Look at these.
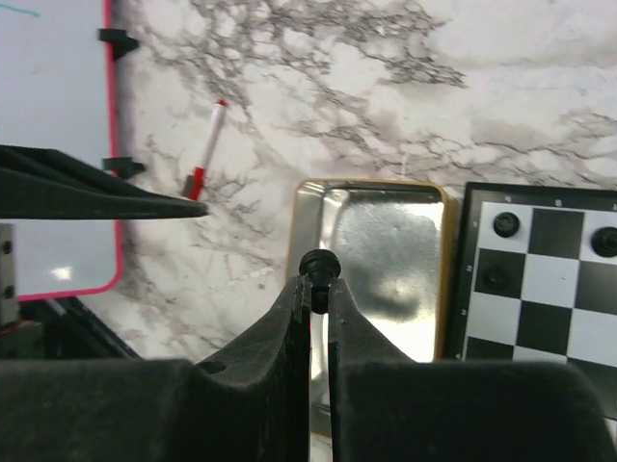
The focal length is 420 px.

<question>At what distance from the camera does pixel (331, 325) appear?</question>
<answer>9.8 centimeters</answer>
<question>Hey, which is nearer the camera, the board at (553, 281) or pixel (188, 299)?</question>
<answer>The board at (553, 281)</answer>
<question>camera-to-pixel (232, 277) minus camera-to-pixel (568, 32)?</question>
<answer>13.0 centimeters</answer>
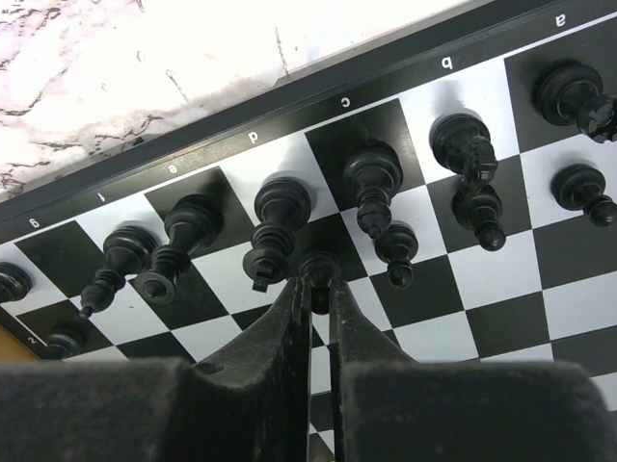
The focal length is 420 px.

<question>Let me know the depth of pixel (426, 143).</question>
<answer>13.3 centimeters</answer>
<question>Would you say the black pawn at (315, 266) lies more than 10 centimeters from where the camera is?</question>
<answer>Yes</answer>
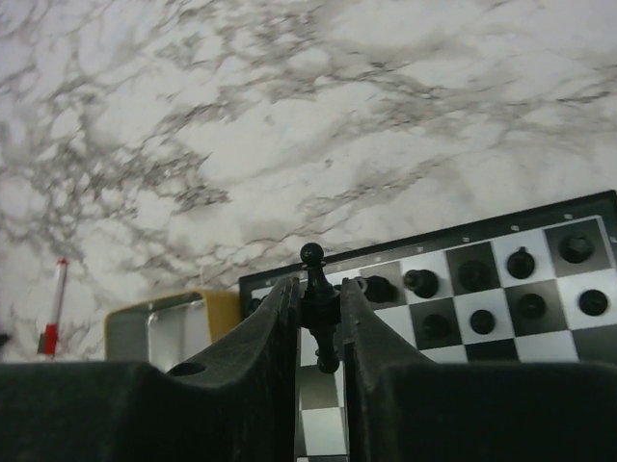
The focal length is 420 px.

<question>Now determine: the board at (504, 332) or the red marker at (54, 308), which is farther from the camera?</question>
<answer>The red marker</answer>
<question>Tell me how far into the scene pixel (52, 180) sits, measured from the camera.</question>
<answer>53.7 centimeters</answer>
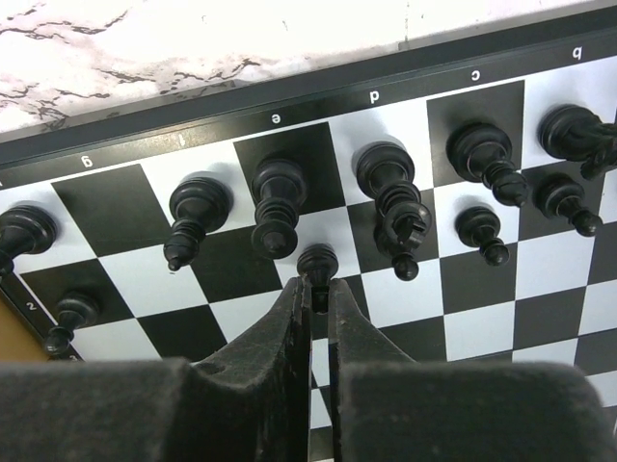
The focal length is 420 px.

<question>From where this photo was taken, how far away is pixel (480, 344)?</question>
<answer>18.9 centimeters</answer>
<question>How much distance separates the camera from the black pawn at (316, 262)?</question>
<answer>15.7 centimeters</answer>
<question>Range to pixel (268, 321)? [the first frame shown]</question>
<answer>10.1 centimeters</answer>
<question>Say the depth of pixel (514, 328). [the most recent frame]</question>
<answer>18.5 centimeters</answer>
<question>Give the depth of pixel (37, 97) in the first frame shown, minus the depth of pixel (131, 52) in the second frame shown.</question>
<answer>30.8 centimeters</answer>
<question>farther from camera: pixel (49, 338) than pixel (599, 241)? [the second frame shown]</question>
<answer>Yes</answer>
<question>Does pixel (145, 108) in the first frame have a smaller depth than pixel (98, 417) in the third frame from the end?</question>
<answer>No</answer>
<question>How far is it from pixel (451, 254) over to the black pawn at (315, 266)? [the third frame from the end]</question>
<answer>5.2 centimeters</answer>
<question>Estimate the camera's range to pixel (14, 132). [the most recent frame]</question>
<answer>15.2 centimeters</answer>
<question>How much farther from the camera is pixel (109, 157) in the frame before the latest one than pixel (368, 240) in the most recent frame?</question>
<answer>33.4 centimeters</answer>
